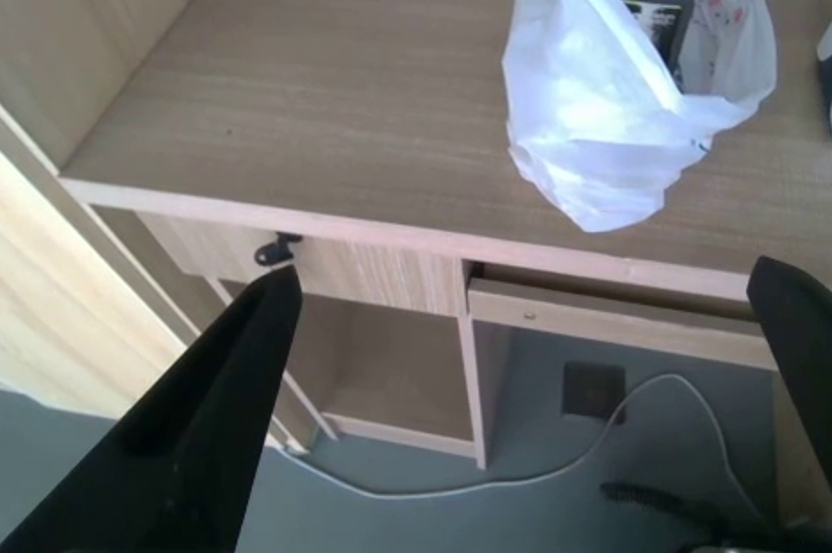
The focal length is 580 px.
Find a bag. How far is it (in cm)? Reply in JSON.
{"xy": [607, 132], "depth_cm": 33.7}
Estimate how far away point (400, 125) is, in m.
0.477
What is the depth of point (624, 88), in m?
0.321
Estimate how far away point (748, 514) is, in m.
0.990
